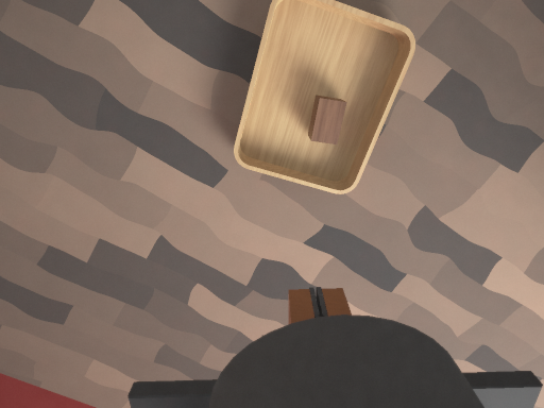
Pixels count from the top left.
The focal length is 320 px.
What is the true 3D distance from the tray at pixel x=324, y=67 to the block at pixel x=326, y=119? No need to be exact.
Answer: Estimated: 4 centimeters.
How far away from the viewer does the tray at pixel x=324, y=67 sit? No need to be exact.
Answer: That's 24 centimeters.
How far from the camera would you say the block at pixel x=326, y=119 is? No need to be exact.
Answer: Roughly 24 centimeters.
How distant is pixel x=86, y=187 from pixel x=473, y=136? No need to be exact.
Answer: About 33 centimeters, straight-line.
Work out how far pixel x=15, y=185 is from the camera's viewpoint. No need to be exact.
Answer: It's 28 centimeters away.
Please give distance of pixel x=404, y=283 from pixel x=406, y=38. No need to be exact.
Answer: That's roughly 23 centimeters.
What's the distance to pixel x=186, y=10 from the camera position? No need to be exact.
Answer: 23 centimeters from the camera.
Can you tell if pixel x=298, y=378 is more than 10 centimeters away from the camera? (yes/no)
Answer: no
